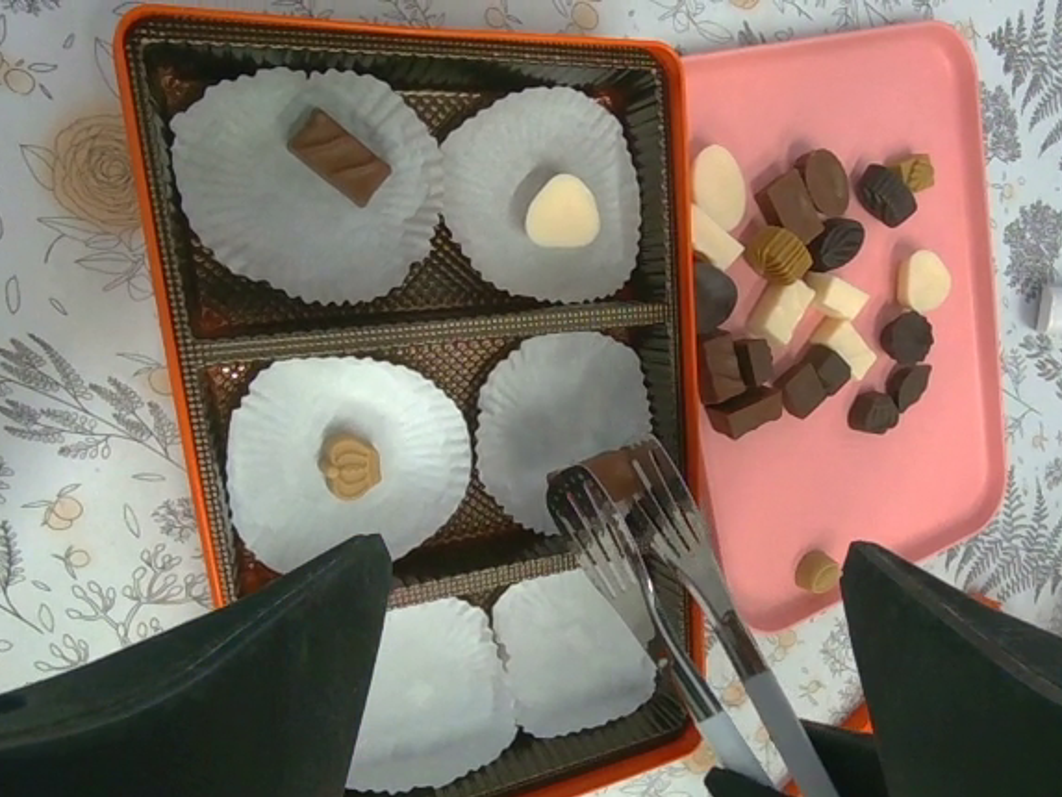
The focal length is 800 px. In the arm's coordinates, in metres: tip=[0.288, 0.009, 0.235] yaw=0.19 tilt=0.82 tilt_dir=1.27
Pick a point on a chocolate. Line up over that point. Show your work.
Chocolate: pixel (323, 147)
Spot straight below the gripper: (393, 420)
Gap right in the picture ≈ -0.024 m
Gap up in the picture ≈ 0.107 m
Picture right, in the arm's axes = (cos(yaw), sin(yaw)) = (cos(0.19), sin(0.19)) = (0.982, 0.189)
Picture up, in the arm's axes = (-sin(yaw), cos(yaw)) = (-0.189, 0.982)
Move = gap right × picture right + gap up × picture up = -0.024 × (0.982, 0.189) + 0.107 × (-0.189, 0.982) = (-0.044, 0.101) m
Goal = tip + move = (0.288, 0.009) + (-0.044, 0.101) = (0.244, 0.110) m
Distance to move = √((-0.044)² + 0.101²) = 0.110 m
Lined up to begin with (within 0.02 m)? 0.110 ≥ 0.02, so no
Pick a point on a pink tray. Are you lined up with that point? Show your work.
Pink tray: pixel (864, 93)
Spot straight below the gripper: (393, 420)
Gap right in the picture ≈ 0.254 m
Gap up in the picture ≈ 0.164 m
Picture right, in the arm's axes = (cos(yaw), sin(yaw)) = (cos(0.19), sin(0.19)) = (0.982, 0.189)
Picture up, in the arm's axes = (-sin(yaw), cos(yaw)) = (-0.189, 0.982)
Move = gap right × picture right + gap up × picture up = 0.254 × (0.982, 0.189) + 0.164 × (-0.189, 0.982) = (0.218, 0.209) m
Goal = tip + move = (0.288, 0.009) + (0.218, 0.209) = (0.506, 0.218) m
Distance to move = √(0.218² + 0.209²) = 0.302 m
Lined up (within 0.02 m)? 0.302 ≥ 0.02, so no
